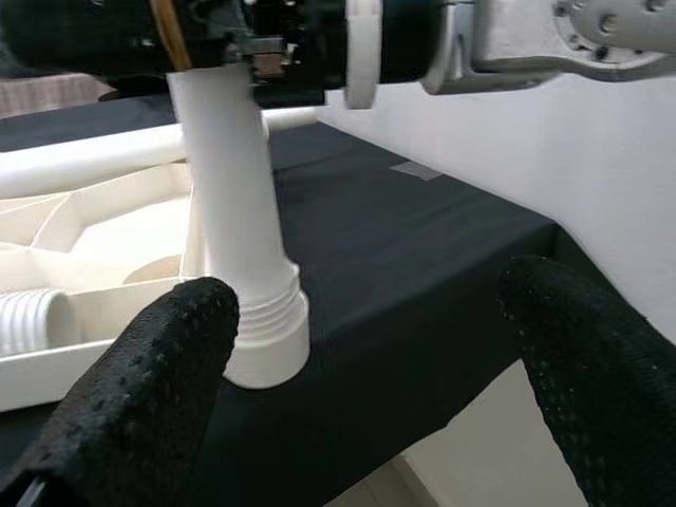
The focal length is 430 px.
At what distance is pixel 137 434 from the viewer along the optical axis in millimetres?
59

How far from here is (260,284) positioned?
0.222m

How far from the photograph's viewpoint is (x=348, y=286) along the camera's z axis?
0.966 feet

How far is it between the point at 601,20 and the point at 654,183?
0.214m

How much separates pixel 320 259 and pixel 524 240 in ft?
0.554

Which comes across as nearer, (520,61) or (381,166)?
(520,61)

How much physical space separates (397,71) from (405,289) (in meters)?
0.159

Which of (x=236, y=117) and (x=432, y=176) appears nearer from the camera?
(x=236, y=117)

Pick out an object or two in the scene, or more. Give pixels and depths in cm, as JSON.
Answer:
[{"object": "socket", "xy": [259, 338], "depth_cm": 22.4}]

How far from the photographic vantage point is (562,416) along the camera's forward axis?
0.250 ft

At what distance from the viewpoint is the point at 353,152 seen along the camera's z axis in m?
0.554

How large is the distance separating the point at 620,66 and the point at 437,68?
0.061 meters

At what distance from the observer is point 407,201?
0.416 metres

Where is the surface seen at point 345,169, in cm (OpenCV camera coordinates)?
(0.1, -9.5, 49.7)

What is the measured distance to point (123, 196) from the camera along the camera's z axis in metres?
0.412

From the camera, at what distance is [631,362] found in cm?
6.3

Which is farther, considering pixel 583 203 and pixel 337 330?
pixel 583 203

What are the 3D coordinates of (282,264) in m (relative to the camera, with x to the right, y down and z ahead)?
(-0.034, 0.007, 0.232)
